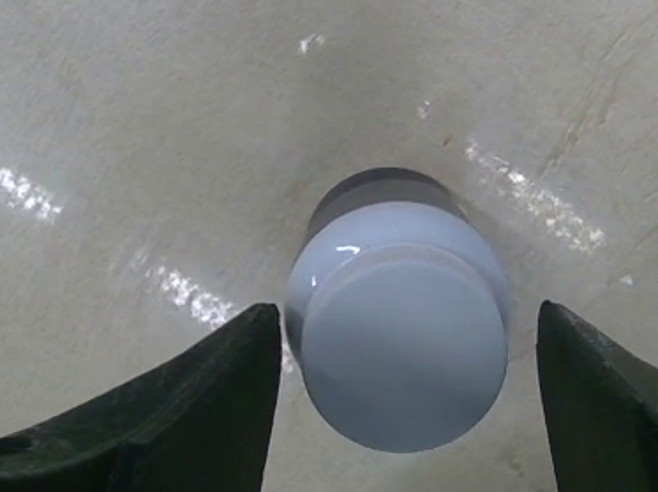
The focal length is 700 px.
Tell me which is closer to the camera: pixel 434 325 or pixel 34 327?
pixel 434 325

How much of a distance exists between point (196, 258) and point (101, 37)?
0.225 ft

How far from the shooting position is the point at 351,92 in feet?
0.668

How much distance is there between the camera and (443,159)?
207 mm

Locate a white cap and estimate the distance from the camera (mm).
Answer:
(399, 327), 130 mm

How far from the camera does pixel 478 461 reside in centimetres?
23.0

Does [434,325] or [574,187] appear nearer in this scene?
[434,325]

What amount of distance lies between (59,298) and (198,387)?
140mm

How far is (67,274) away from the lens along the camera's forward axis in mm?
221

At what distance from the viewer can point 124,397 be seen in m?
0.096

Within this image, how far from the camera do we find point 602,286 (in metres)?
0.214

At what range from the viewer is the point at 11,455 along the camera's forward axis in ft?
0.238

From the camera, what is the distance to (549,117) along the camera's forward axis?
202mm

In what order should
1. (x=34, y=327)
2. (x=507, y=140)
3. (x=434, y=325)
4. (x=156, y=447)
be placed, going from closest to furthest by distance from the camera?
1. (x=156, y=447)
2. (x=434, y=325)
3. (x=507, y=140)
4. (x=34, y=327)

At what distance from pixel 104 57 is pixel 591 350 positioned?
0.159 m

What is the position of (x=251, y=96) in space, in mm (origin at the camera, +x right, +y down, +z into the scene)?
(-22, -44, 205)

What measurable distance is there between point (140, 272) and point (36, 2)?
0.082 meters

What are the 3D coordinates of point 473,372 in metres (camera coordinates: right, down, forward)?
(0.028, 0.024, 0.130)
